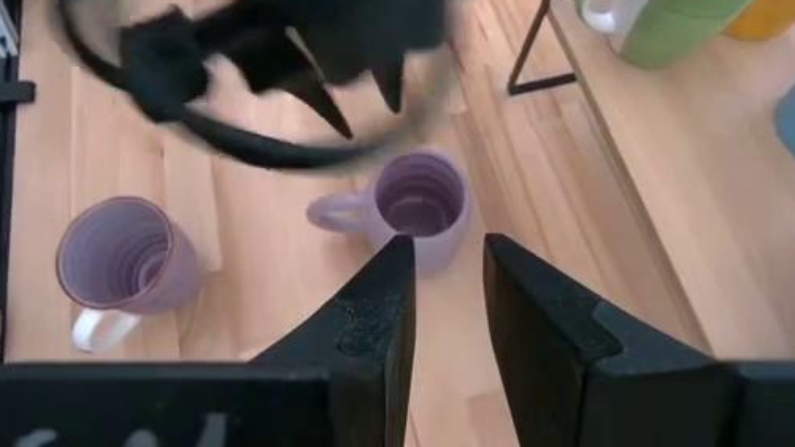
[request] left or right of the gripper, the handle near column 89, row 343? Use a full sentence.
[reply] Relative to the gripper, the handle near column 89, row 343 is on the left.
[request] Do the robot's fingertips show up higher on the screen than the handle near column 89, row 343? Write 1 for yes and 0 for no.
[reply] 1.
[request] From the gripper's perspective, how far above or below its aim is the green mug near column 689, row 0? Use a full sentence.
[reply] Seen from the wrist camera, the green mug near column 689, row 0 sits off the gripper axis vertically, at 0.039 m up.
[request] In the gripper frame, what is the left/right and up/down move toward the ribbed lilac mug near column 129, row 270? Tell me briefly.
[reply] You'd move 0.254 m left and 0.190 m down.
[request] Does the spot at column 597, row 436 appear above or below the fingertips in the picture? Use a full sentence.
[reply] The spot at column 597, row 436 appears below the fingertips in the picture.
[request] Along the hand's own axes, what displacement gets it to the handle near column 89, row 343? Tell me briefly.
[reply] Move 0.245 m left, 0.202 m down and 0.212 m forward.
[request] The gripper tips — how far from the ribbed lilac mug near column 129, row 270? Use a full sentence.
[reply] The separation between the fingertips and the ribbed lilac mug near column 129, row 270 measures 0.432 m.
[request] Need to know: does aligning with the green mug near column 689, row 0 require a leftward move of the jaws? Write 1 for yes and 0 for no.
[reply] 0
